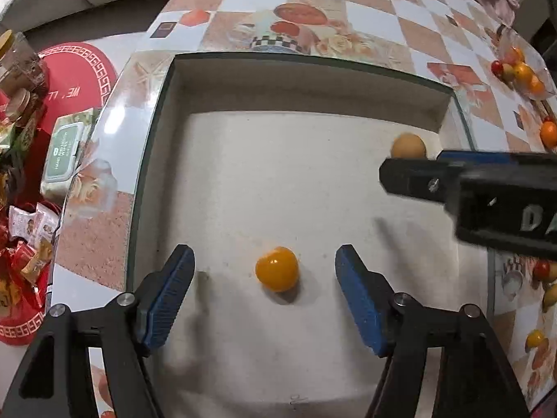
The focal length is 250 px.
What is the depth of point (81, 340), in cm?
5.7
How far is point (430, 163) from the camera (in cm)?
9.0
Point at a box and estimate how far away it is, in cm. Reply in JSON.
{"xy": [304, 64], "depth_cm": 15.0}
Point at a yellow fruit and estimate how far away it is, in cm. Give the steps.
Pixel: (277, 268)
Opposite edges: (260, 283), (297, 259)
Apparent size = sqrt((297 - 260)^2 + (283 - 259)^2) = 44 px
Physical size ≈ 2.1 cm
Depth = focal length * physical size / apparent size = 250 * 2.1 / 44 = 11.9 cm
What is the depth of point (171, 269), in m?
0.093
